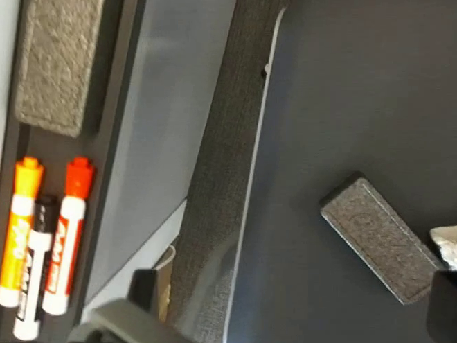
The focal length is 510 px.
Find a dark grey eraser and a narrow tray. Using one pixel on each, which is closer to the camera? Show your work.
Dark grey eraser: at (381, 238), depth ~ 45.7 cm
Narrow tray: at (52, 142), depth ~ 36.4 cm
Comparison: 36.4 < 45.7
Closer: narrow tray
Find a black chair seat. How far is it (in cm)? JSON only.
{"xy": [342, 102], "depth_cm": 47.1}
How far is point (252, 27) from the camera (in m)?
1.224
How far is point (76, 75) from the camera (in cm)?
33.0
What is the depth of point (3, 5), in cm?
31.5
